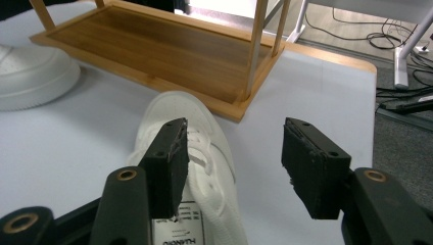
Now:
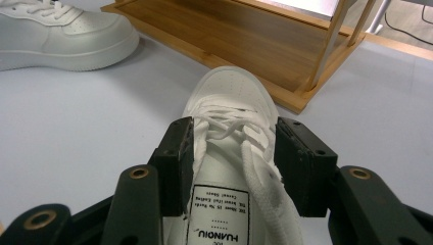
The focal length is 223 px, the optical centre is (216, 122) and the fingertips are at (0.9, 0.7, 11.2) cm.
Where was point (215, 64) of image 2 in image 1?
[160, 87]
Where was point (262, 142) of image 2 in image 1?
[203, 158]
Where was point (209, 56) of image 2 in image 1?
[154, 79]
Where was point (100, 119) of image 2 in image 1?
[51, 157]
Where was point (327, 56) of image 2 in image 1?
[255, 68]
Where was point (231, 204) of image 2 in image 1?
[186, 214]
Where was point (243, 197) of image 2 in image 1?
[195, 206]
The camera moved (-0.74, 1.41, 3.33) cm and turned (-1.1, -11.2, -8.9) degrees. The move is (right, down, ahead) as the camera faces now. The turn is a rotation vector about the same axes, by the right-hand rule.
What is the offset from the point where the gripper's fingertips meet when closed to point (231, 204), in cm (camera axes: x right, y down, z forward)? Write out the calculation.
Same point in image 1: (186, 214)
Lens distortion: small
Without the rotation = (186, 214) rotated by (1.1, 11.2, 8.9) degrees = (216, 206)
Parallax in x = 216 - 231 = -15 px
Pixels from centre = 216 - 216 = 0 px
Depth = (focal length · move right - pixels from centre · move ahead) / parallax = (223 · (-0.74) - 0 · 3.33) / (-15) = (-165.02 - 0) / (-15) = -165.02 / (-15) = 11.0 cm
Right of the camera = (x - centre x) · depth / focal length = (231 - 216) · 11.0 / 223 = 0.7 cm
Down from the camera = (y - centre y) · depth / focal length = (204 - 122) · 11.0 / 223 = 4.0 cm
Offset = (right, down, depth) - fingertips = (0.7, 4.0, 11.0) - (0.9, 0.7, 11.2) = (-0.2, 3.3, -0.2) cm
Between the fingers? no
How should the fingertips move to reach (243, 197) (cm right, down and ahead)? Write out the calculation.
Same point in image 1: (195, 206)
Lens distortion: small
Without the rotation = (195, 206) rotated by (1.1, 11.2, 8.9) degrees = (226, 200)
Parallax in x = 226 - 243 = -17 px
Pixels from centre = 226 - 216 = 10 px
Depth = (focal length · move right - pixels from centre · move ahead) / parallax = (223 · (-0.74) - 10 · 3.33) / (-17) = (-165.02 - 33.3) / (-17) = -198.32 / (-17) = 11.7 cm
Right of the camera = (x - centre x) · depth / focal length = (243 - 216) · 11.7 / 223 = 1.4 cm
Down from the camera = (y - centre y) · depth / focal length = (197 - 122) · 11.7 / 223 = 3.9 cm
Offset = (right, down, depth) - fingertips = (1.4, 3.9, 11.7) - (0.9, 0.7, 11.2) = (0.5, 3.2, 0.5) cm
Between the fingers? no
